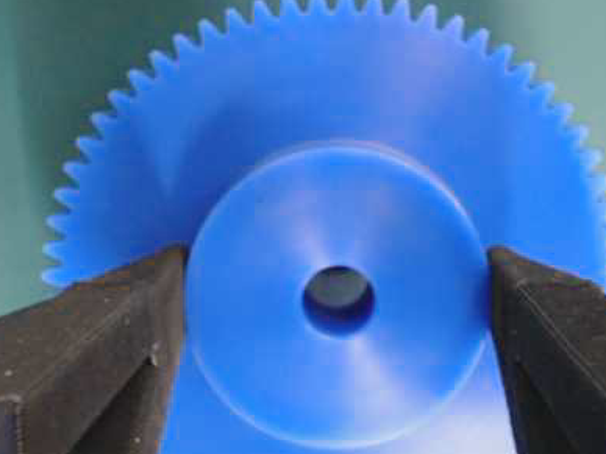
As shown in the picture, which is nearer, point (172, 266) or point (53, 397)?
point (53, 397)

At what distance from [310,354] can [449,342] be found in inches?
0.88

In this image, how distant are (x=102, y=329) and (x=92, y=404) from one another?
0.01m

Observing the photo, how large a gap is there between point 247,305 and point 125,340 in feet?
0.10

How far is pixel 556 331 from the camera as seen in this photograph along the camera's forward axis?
0.398 feet

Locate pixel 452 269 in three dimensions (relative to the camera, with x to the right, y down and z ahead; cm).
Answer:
(2.3, 0.7, 15.6)

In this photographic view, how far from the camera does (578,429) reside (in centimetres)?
10.6

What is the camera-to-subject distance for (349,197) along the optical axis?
0.15 metres

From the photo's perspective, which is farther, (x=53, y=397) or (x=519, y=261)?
(x=519, y=261)

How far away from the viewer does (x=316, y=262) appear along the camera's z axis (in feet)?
0.51

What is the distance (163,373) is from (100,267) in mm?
30

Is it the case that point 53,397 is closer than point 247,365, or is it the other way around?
point 53,397

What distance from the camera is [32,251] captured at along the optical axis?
0.19 metres

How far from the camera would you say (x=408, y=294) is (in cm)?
15.7

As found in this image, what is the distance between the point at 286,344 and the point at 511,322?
36 millimetres

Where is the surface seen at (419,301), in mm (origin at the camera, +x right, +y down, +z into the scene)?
(18, 12, 157)

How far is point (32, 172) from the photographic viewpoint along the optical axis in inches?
7.27

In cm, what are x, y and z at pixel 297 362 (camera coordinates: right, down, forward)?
(-0.1, 2.2, 15.9)

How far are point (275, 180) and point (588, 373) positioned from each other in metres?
0.06

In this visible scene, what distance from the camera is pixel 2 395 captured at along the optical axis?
0.10 meters

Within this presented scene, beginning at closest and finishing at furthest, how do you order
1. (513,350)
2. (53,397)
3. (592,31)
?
(53,397) < (513,350) < (592,31)

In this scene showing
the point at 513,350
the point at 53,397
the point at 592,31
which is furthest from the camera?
the point at 592,31

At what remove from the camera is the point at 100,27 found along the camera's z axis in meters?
0.19
